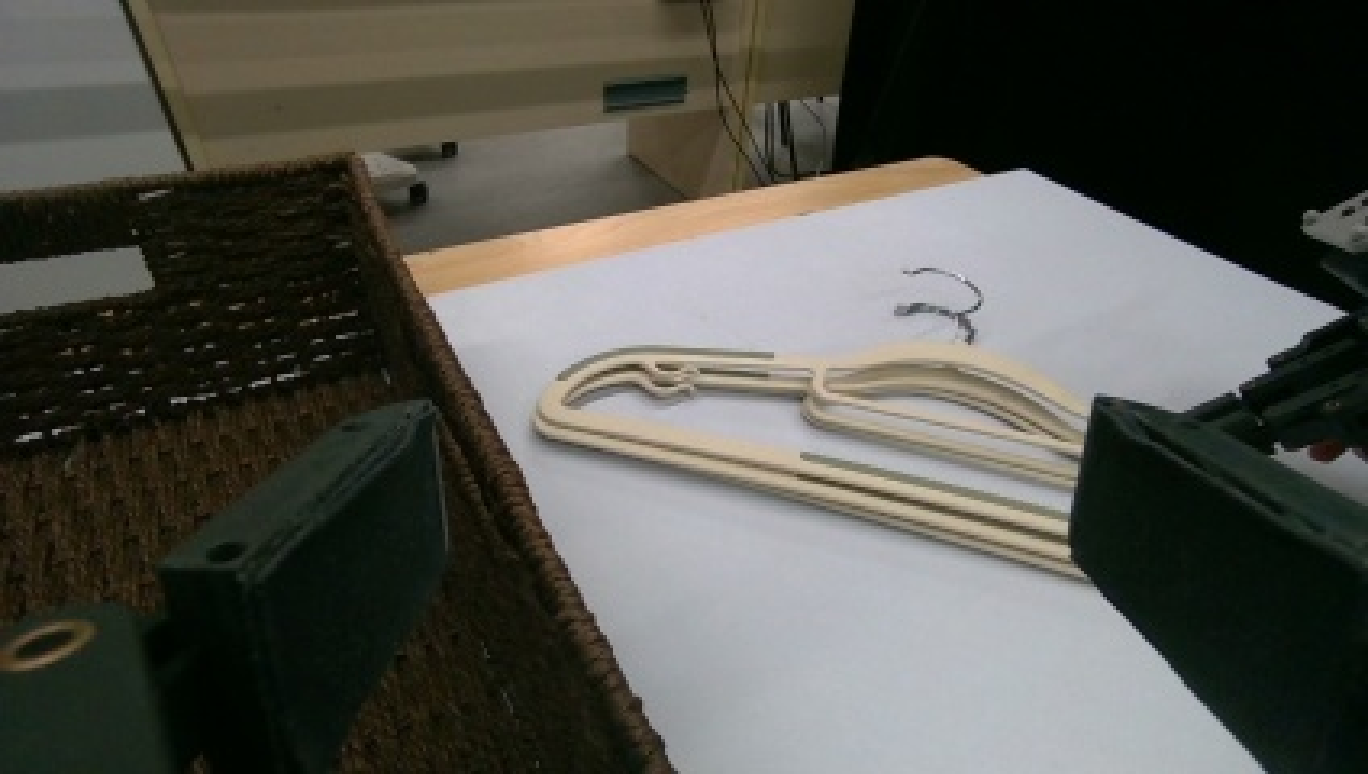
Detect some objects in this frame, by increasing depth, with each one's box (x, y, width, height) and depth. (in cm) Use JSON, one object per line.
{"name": "brown wicker basket", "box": [0, 155, 671, 619], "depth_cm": 34.1}
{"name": "beige clothes hanger", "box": [536, 342, 548, 232], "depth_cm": 39.8}

